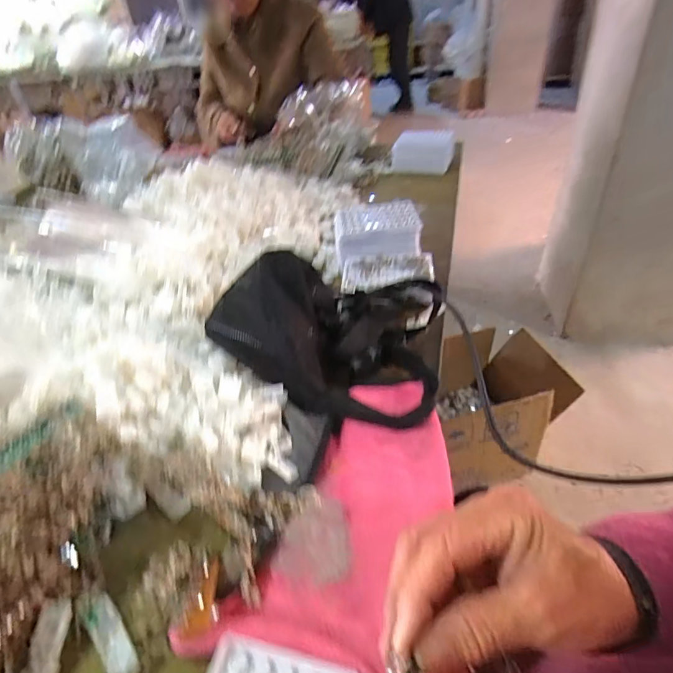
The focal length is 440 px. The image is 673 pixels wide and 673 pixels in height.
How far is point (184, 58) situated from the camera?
2168 millimetres

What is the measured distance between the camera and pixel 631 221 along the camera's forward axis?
1.38m

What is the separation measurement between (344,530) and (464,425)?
2.329 feet

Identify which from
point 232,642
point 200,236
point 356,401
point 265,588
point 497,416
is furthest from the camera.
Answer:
point 497,416

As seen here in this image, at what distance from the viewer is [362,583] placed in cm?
32.9

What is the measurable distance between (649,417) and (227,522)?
144.1 centimetres

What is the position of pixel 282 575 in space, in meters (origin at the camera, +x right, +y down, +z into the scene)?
(-0.042, 0.183, 0.336)

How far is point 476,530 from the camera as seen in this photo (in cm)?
22.1

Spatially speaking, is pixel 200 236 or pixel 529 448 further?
pixel 529 448

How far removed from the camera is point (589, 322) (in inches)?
62.96

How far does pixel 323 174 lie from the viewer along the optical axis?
3.333ft

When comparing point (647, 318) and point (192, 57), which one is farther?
point (192, 57)

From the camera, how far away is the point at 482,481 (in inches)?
39.22

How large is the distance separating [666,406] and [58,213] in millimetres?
1674

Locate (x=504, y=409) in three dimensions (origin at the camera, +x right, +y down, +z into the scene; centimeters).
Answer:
(38.9, 16.9, 101.4)

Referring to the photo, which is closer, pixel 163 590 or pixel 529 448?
pixel 163 590

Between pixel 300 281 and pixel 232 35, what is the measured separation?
93.5 centimetres

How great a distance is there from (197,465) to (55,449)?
0.11 meters

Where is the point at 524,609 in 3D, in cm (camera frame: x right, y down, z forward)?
(8.6, 12.5, 20.1)

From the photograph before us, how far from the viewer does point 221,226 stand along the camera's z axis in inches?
28.00

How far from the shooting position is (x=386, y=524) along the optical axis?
1.194ft

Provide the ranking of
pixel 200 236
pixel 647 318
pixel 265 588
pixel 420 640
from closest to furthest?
pixel 420 640 < pixel 265 588 < pixel 200 236 < pixel 647 318

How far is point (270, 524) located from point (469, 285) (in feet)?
5.90
